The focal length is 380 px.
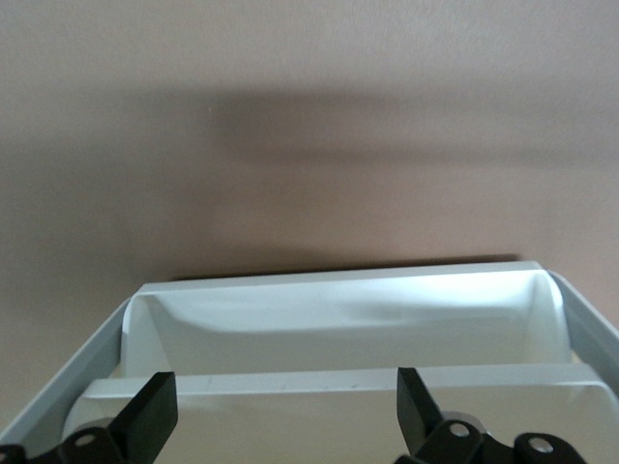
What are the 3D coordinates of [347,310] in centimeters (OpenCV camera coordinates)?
(2.2, 4.7, 23.7)

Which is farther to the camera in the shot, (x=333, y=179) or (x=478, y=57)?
(x=333, y=179)

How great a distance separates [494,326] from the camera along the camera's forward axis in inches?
9.15

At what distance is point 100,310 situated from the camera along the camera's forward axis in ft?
0.921

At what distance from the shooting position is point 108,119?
0.215 m

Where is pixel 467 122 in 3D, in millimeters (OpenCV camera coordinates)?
(83, -61, 200)

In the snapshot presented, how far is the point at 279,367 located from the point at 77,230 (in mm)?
166

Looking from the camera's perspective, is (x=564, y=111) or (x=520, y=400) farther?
(x=564, y=111)

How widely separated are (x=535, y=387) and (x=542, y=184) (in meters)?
0.113

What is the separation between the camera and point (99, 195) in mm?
238

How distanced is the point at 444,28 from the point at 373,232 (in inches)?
4.53

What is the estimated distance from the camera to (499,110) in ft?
0.642

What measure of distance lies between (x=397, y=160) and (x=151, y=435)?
0.174 meters

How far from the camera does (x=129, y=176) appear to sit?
0.755 feet

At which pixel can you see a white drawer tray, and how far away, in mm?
(338, 324), 243 mm

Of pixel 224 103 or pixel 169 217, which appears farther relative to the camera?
pixel 169 217

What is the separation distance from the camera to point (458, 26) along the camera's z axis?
18.1 centimetres

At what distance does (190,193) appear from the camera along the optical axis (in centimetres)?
23.2
